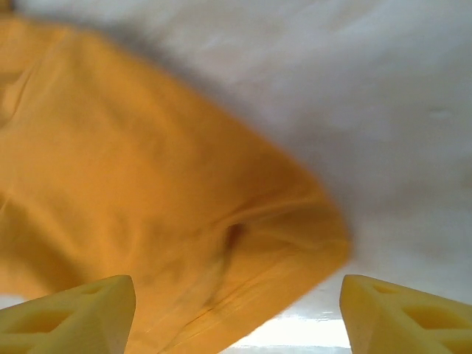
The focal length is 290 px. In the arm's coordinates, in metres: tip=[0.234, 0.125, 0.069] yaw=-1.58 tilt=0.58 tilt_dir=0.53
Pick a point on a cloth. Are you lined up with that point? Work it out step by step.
Cloth: pixel (130, 177)
Going straight down, the gripper lands at: (274, 253)
Gap right in the picture ≈ -0.085 m
Gap up in the picture ≈ 0.041 m
Picture right, in the arm's axes = (cos(yaw), sin(yaw)) = (cos(-1.58), sin(-1.58)) = (-0.009, -1.000)
Picture up, in the arm's axes = (-sin(yaw), cos(yaw)) = (1.000, -0.009)
Move = gap right × picture right + gap up × picture up = -0.085 × (-0.009, -1.000) + 0.041 × (1.000, -0.009) = (0.042, 0.085) m
Target = tip + move = (0.234, 0.125) + (0.042, 0.085) = (0.276, 0.210) m
Distance to move = √(0.042² + 0.085²) = 0.095 m
Lined up (within 0.02 m)? 0.095 ≥ 0.02, so no
